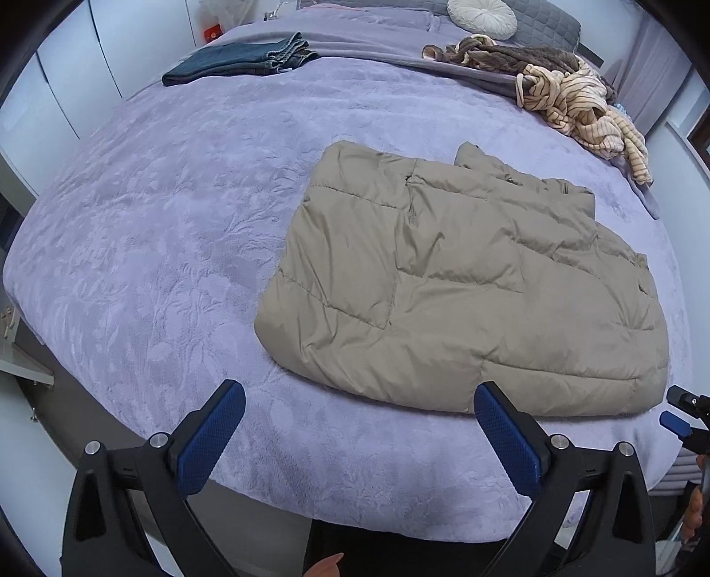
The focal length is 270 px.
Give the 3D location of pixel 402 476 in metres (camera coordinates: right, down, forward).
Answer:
(0.041, 0.157, 0.211)

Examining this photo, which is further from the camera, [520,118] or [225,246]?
[520,118]

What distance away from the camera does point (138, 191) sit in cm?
32.9

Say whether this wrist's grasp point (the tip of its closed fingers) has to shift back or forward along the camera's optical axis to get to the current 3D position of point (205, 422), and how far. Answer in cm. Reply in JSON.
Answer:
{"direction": "back", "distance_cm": 5.5}

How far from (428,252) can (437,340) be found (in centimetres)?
8.4

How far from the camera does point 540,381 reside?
0.661 feet

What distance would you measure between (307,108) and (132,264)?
0.386 meters

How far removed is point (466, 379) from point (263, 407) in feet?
0.600

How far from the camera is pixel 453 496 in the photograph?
0.662 feet

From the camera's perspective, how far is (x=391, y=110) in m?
0.432

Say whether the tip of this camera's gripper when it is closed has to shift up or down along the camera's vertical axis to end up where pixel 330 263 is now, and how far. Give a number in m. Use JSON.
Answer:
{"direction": "up", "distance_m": 0.071}

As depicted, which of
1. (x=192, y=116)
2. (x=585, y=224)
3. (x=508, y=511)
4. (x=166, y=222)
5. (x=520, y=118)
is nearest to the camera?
(x=508, y=511)

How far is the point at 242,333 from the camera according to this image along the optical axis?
26.2cm

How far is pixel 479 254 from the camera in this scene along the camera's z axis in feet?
0.803

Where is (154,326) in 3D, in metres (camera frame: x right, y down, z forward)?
(-0.232, 0.027, 0.251)

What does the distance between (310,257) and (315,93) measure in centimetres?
42.1

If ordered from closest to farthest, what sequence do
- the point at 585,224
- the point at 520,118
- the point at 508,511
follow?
the point at 508,511 < the point at 585,224 < the point at 520,118

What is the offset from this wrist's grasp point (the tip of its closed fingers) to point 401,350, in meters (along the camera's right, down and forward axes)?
(0.037, 0.005, 0.095)

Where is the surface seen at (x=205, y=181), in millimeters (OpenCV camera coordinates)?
(-228, -183, 338)

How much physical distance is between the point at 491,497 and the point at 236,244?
1.288 feet

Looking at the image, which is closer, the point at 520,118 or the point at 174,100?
the point at 174,100

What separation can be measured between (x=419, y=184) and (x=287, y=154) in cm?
20.9

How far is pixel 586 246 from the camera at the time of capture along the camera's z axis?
0.837 feet

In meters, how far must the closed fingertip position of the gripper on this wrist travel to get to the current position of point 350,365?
0.094

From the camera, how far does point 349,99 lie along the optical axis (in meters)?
0.432

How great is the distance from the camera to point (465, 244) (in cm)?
24.8

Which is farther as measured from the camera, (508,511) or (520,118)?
(520,118)
